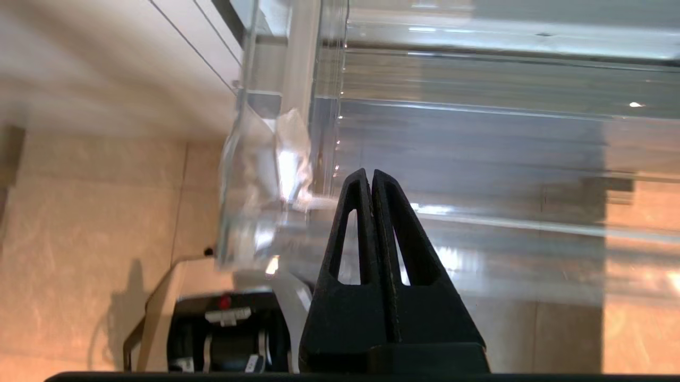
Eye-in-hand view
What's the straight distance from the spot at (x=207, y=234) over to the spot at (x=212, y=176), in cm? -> Around 20.0 centimeters.
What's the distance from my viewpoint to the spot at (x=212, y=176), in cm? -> Around 120.7 centimeters.
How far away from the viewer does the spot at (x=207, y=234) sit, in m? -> Around 1.194 meters.
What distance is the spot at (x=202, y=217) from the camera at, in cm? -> Around 120.3 centimeters.
